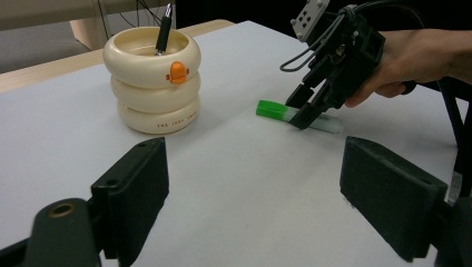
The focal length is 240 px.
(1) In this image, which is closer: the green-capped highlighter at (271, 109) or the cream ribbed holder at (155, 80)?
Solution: The cream ribbed holder
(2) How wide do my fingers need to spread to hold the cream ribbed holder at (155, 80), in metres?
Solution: 0.095 metres
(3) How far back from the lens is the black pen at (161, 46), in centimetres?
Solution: 27.6 centimetres
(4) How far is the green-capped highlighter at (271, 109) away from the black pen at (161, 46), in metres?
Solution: 0.159 metres
